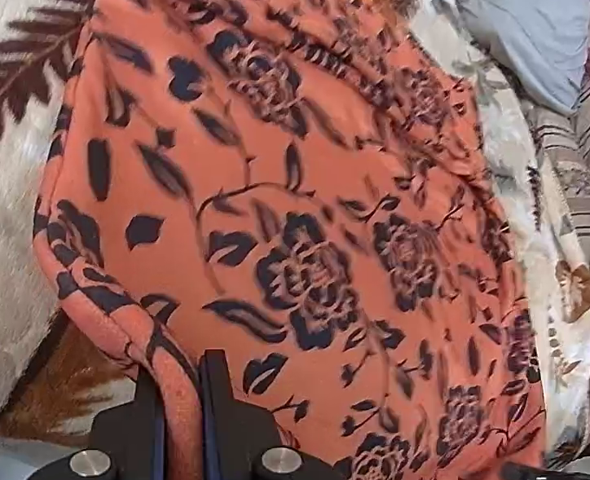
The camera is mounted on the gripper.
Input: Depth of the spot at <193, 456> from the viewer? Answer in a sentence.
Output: That's 0.091 m.
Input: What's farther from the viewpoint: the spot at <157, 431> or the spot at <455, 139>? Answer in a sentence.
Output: The spot at <455, 139> is the more distant one.
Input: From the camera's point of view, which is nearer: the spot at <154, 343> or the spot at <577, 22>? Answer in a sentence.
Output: It's the spot at <154, 343>.
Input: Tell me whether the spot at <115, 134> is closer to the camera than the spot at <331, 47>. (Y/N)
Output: Y
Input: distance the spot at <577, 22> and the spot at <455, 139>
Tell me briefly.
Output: ~0.636 m
